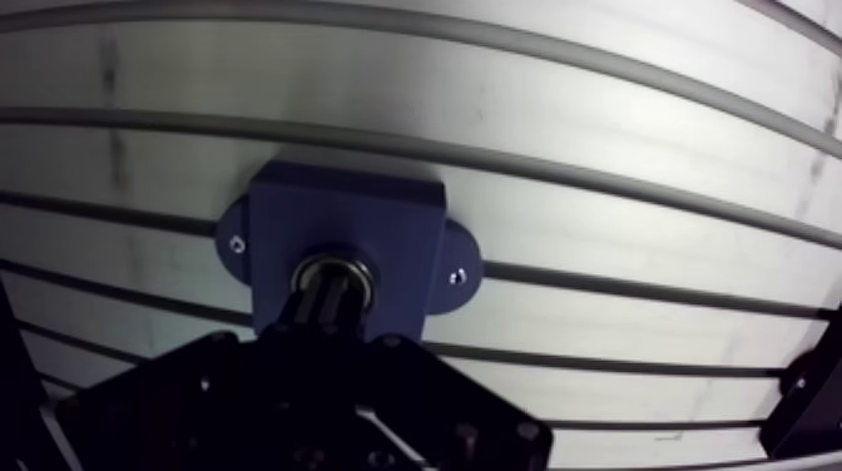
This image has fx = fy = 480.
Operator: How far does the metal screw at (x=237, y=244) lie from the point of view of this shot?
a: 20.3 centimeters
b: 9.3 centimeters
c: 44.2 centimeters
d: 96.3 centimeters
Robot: a
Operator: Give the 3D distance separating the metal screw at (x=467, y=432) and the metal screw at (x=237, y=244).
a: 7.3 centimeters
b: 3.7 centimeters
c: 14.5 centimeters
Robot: c
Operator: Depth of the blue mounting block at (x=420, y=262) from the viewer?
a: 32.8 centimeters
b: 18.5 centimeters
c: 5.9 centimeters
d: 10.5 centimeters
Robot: b
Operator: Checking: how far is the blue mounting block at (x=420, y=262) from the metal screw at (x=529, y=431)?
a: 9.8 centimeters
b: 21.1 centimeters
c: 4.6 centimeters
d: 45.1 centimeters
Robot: a
